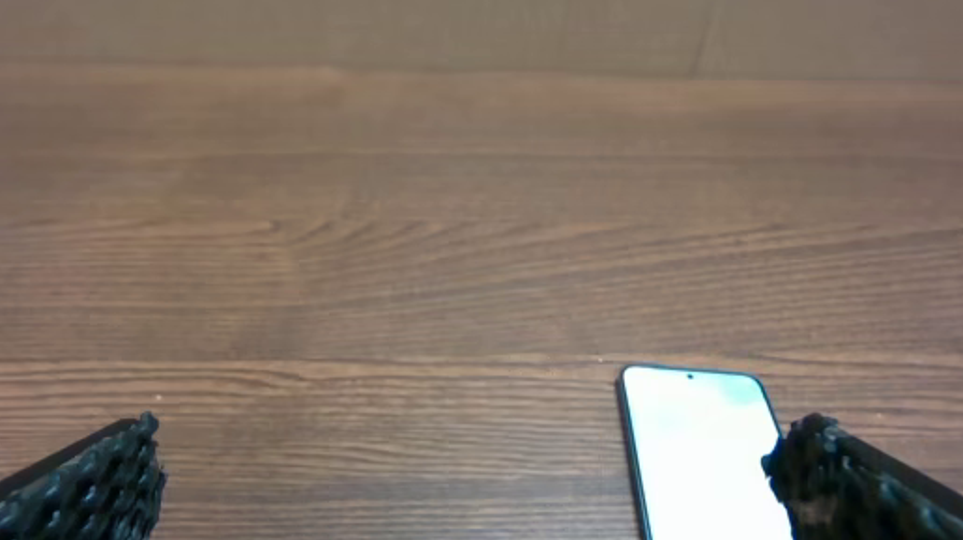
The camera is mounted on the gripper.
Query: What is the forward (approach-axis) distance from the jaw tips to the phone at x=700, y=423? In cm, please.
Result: 16.3 cm.
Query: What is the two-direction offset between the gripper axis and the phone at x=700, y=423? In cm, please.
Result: 12.6 cm right, 14.6 cm down.
